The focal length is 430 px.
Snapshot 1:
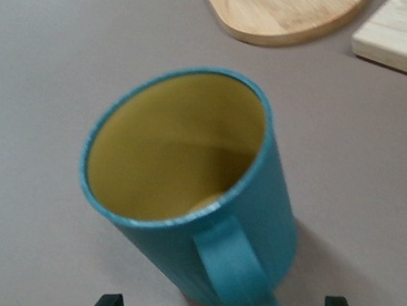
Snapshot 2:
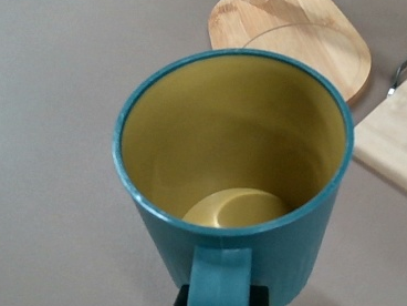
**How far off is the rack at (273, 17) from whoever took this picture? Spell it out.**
forty-four centimetres

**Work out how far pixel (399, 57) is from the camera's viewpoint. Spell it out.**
thirty-eight centimetres

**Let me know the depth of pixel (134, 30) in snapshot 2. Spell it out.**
fifty-one centimetres

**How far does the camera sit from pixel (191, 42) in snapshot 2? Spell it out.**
forty-seven centimetres

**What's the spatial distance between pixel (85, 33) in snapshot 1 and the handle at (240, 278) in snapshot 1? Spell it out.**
thirty-eight centimetres

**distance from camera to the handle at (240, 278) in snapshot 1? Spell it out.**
fifteen centimetres

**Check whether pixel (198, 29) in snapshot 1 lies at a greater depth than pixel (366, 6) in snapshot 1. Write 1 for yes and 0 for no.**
1

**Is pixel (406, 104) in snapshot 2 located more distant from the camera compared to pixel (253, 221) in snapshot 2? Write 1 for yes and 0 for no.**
1

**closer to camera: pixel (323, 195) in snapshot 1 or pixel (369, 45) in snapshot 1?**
pixel (323, 195) in snapshot 1

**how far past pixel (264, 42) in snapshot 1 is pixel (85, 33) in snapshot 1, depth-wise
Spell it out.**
eleven centimetres

